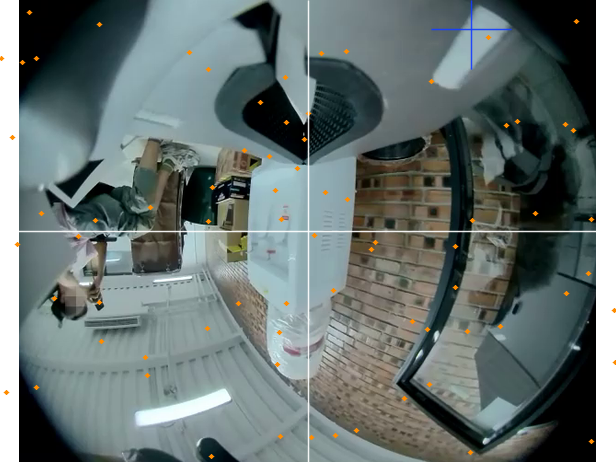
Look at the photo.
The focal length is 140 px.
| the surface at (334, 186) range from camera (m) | 0.402 |
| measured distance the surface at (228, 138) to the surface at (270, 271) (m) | 0.381 |
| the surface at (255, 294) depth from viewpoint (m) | 1.463 |
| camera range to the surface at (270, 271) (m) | 0.395 |
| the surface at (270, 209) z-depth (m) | 0.450 |
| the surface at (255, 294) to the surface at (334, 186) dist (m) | 1.538 |
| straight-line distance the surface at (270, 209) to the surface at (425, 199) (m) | 0.584 |
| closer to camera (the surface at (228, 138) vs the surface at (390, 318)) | surface at (228, 138) |
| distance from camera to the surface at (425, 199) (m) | 0.441 |
